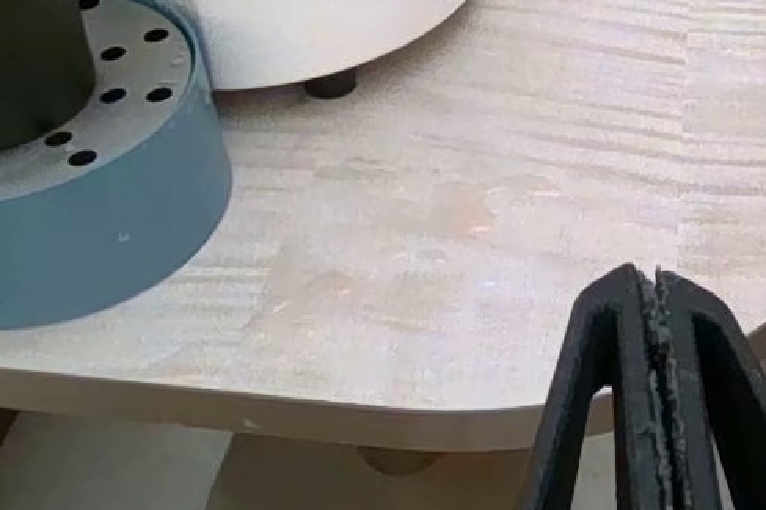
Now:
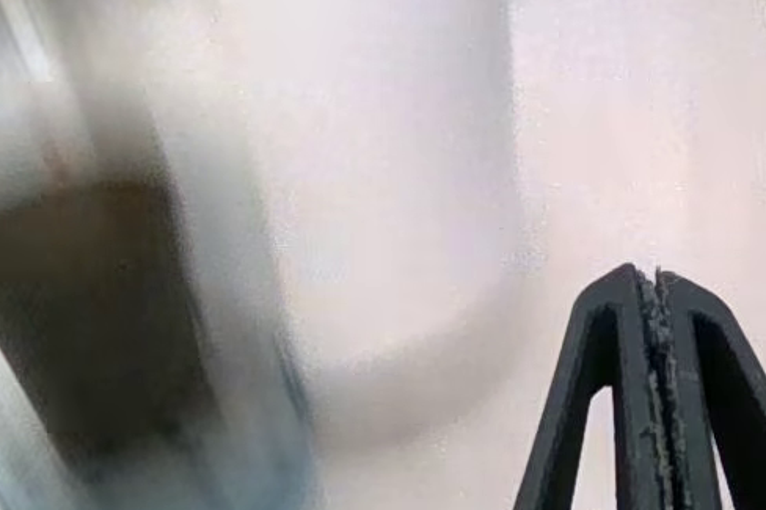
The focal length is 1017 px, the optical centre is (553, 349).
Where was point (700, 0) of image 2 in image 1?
out of view
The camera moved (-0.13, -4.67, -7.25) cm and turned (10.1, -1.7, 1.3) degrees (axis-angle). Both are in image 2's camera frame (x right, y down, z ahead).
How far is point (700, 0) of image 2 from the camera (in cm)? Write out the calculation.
In image 1: out of view, so can't triangulate
Depth ≈ 82.3 cm
